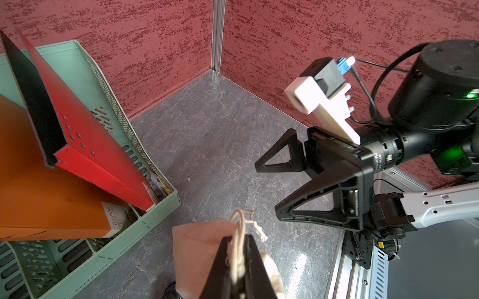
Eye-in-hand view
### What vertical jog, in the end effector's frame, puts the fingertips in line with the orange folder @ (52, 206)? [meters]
0.078 metres down

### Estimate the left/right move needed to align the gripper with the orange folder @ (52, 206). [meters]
0.247 metres to the left

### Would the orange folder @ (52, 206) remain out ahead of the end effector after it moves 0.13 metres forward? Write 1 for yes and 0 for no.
0

